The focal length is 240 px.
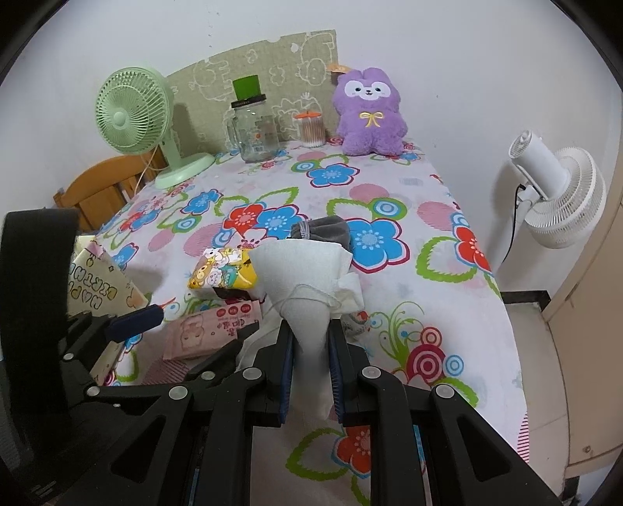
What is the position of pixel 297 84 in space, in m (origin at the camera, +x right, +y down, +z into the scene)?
(-0.028, -0.427, 0.442)

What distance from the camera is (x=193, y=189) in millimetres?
422

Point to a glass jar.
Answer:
[255, 130]

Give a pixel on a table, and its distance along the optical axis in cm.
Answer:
[448, 311], 16.6 cm

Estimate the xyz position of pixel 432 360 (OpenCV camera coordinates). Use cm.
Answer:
(8.6, 6.5, 14.2)

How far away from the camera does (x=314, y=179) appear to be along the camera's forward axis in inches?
14.01

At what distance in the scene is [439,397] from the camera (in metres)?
0.062

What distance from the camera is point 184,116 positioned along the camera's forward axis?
514mm

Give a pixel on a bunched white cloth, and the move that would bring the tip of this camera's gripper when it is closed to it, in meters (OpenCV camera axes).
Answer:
(308, 273), offset (-0.002, -0.034, -0.013)

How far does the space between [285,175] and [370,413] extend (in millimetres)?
382

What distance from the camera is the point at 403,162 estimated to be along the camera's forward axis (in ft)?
1.226

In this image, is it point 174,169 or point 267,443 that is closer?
point 267,443

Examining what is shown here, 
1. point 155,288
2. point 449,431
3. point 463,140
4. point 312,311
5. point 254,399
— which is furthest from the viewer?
point 463,140

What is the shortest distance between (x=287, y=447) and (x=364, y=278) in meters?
0.147

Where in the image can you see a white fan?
(561, 195)

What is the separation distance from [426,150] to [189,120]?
64.3 cm

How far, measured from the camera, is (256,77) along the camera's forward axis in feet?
1.146

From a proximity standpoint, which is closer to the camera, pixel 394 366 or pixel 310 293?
pixel 310 293

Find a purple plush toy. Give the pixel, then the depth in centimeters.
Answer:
(368, 113), 36.6 centimeters

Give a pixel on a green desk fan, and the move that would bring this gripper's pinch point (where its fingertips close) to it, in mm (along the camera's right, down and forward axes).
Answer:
(132, 113), offset (-349, -339, 173)

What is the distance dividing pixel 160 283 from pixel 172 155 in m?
0.421

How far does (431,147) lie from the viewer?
49.5 centimetres

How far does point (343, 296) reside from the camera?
0.116m
